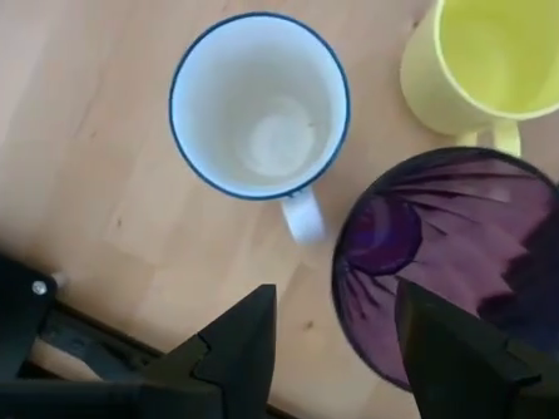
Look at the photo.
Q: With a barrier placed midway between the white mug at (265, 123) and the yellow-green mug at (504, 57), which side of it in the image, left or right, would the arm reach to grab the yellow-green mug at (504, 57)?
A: right
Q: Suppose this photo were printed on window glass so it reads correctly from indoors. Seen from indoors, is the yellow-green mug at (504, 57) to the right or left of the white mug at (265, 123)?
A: right
